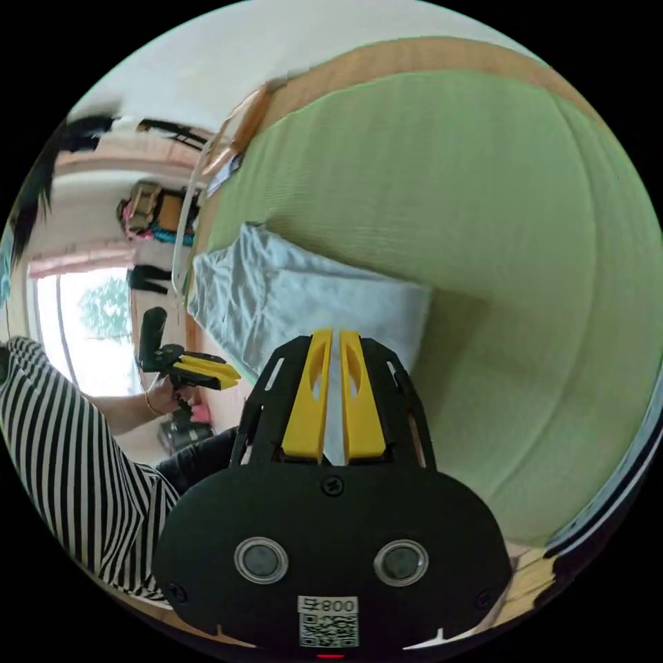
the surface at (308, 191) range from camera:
28.8 centimeters
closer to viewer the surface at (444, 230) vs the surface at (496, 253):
The surface at (496, 253)
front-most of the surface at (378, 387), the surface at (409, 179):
The surface at (378, 387)
